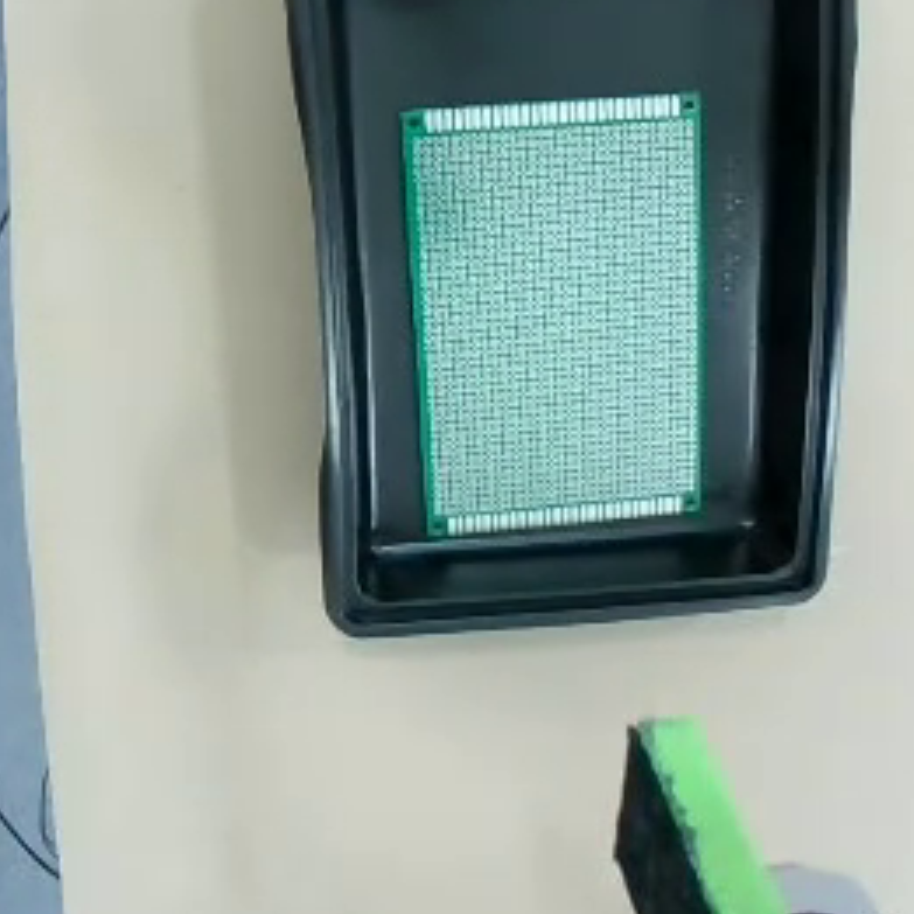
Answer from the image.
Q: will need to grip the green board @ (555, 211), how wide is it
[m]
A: 0.080
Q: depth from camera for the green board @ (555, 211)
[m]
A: 0.325
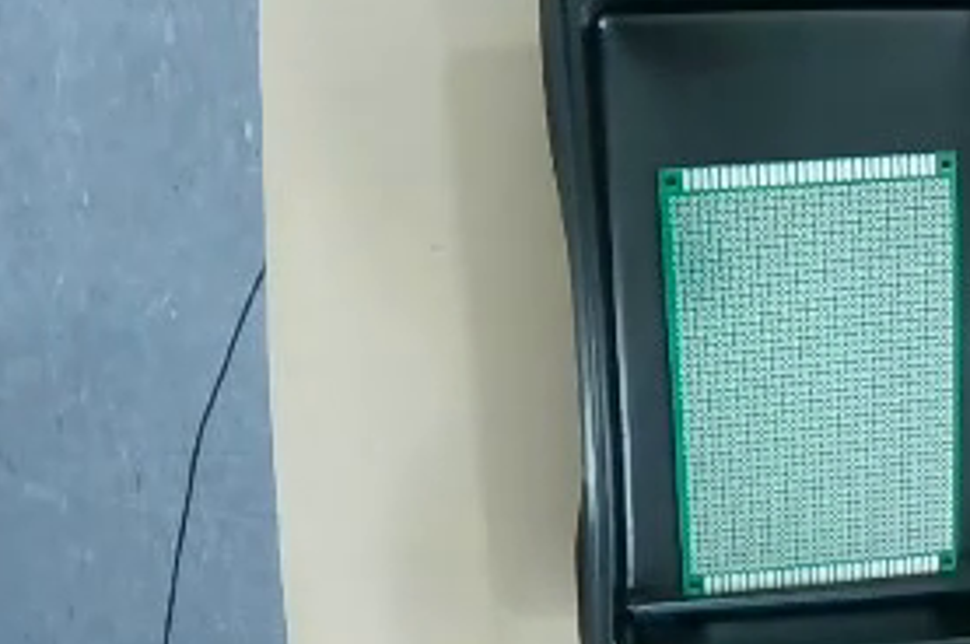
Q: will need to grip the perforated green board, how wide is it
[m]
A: 0.077
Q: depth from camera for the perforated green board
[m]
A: 0.324
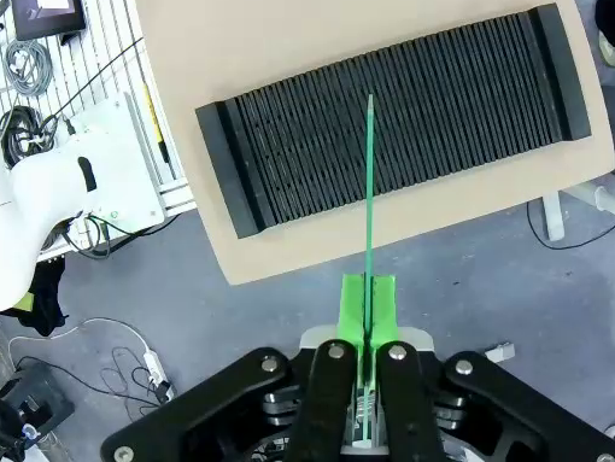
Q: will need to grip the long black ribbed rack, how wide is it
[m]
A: 0.176
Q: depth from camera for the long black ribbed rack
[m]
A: 0.526
